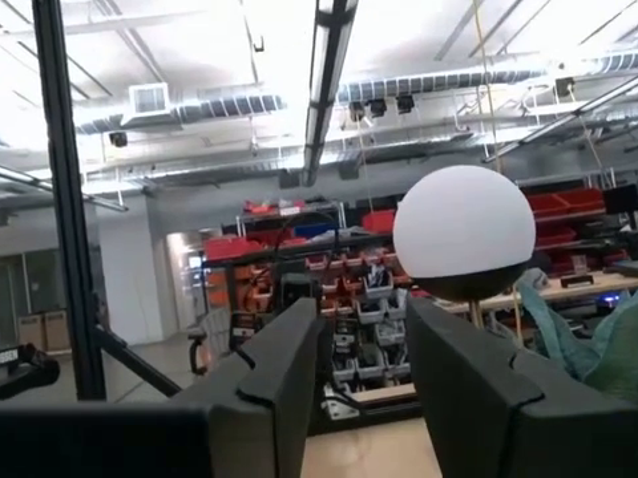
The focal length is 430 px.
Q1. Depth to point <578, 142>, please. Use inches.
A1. roughly 202.0 in

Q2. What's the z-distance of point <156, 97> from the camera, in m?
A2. roughly 3.812 m

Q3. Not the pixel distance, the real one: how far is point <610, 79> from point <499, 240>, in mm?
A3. roughly 5218 mm

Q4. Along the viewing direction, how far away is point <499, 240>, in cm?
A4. roughly 55.5 cm

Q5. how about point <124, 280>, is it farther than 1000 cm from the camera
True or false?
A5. false

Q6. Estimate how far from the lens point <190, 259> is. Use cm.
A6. roughly 530.0 cm

